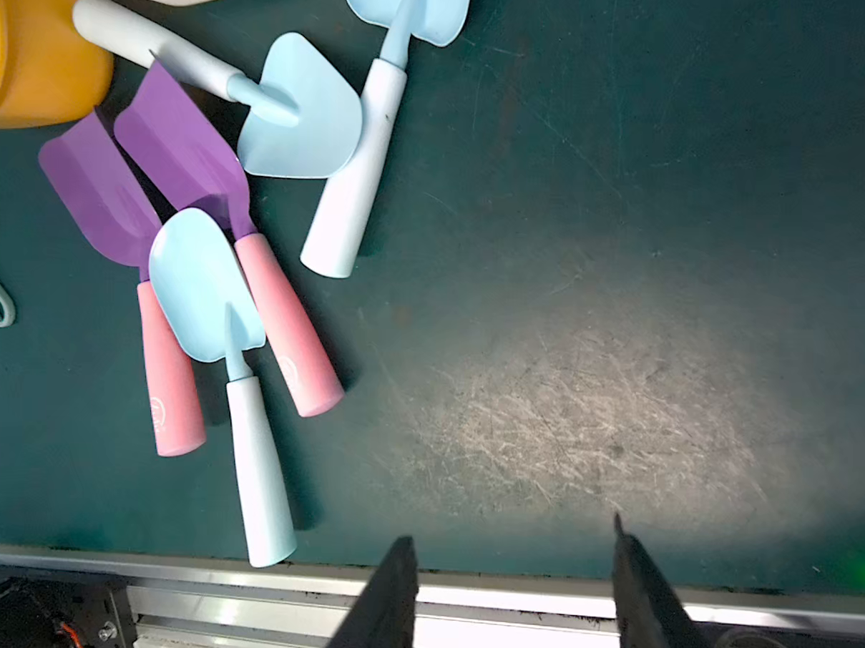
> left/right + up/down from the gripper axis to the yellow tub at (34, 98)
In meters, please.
left: 0.274 metres, up: 0.061 metres
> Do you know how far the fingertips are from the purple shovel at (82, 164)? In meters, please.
0.370 metres
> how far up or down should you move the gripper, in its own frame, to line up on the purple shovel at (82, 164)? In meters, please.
up: 0.023 metres
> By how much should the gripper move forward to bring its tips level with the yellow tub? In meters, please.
0.232 metres
